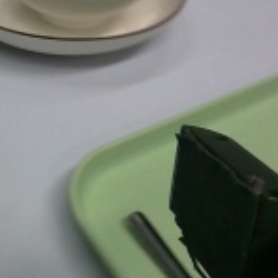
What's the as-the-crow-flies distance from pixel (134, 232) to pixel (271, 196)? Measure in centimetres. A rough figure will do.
Looks like 12 cm.

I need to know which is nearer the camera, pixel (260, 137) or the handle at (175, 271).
It's the handle at (175, 271).

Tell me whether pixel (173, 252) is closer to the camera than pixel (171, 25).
Yes.

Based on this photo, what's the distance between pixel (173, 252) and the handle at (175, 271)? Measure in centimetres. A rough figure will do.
Just about 1 cm.

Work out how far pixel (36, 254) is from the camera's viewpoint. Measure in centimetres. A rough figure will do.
Close to 18 cm.

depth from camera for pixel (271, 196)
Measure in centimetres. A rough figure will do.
The depth is 8 cm.

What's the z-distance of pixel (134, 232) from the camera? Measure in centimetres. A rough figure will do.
About 19 cm from the camera.

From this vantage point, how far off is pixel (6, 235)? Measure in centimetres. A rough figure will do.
Around 18 cm.

